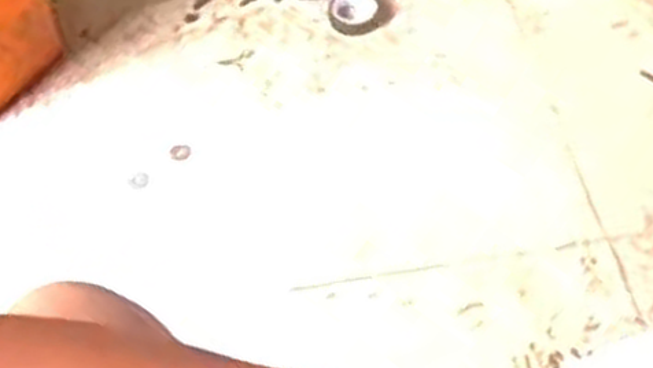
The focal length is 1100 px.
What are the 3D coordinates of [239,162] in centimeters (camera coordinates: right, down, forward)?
(-9.5, -2.3, 118.8)

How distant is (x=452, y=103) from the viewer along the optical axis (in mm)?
1246

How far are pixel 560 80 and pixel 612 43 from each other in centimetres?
8.6

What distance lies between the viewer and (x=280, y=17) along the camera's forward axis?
51.86 inches

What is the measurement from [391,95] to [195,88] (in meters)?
0.227

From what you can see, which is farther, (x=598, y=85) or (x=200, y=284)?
(x=598, y=85)

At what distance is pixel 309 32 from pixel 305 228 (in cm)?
27.6

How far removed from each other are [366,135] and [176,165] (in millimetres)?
212

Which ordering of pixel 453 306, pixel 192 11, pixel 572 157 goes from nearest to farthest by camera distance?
pixel 453 306
pixel 572 157
pixel 192 11

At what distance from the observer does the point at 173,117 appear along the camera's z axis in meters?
1.227

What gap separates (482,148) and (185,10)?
0.404 m

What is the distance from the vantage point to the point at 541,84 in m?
1.251

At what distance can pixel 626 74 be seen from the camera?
1258 millimetres

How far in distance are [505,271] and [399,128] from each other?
0.677 ft

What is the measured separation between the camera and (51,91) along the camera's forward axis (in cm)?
126.6

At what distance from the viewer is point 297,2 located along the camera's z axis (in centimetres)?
132.5

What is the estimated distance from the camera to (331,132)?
1.213m

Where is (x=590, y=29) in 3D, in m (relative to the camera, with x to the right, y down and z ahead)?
(0.311, -0.183, 1.299)

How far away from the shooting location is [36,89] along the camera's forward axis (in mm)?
1256

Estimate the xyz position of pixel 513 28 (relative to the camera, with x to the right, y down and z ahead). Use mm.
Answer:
(221, -184, 1294)

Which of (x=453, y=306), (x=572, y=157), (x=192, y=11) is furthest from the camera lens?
(x=192, y=11)

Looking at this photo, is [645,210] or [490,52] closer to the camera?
[645,210]

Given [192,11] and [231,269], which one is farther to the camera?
[192,11]
